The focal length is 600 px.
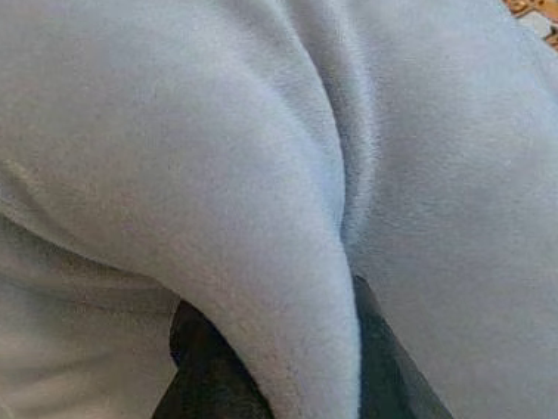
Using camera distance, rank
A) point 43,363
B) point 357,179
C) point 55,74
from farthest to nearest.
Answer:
1. point 43,363
2. point 357,179
3. point 55,74

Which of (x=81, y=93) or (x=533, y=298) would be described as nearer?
(x=81, y=93)

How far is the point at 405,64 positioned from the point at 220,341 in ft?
0.207

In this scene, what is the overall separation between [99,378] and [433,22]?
9.3 cm

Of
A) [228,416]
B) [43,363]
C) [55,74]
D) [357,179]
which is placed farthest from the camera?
[43,363]

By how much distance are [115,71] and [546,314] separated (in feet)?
0.256

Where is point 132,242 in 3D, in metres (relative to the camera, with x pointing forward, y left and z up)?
(0.074, 0.018, -0.004)

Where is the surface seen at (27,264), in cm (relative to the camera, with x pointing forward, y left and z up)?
(10.2, 4.4, -1.0)

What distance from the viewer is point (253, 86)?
0.080m

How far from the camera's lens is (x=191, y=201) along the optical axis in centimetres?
6.8

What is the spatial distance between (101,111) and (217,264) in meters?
0.026

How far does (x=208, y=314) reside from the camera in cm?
6.7

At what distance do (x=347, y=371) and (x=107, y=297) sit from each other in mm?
55

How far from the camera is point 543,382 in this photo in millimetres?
97

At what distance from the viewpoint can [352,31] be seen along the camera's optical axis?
0.104m

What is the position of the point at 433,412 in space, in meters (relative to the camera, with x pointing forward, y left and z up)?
(0.063, -0.016, -0.021)

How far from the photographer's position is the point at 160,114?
7.3 centimetres

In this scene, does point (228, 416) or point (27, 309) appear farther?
point (27, 309)

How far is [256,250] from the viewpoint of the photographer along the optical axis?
0.065 m

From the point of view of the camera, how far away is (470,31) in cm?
11.6

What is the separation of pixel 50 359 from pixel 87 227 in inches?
2.17

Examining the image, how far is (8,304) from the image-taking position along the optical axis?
0.378 ft

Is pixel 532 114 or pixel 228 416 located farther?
pixel 532 114
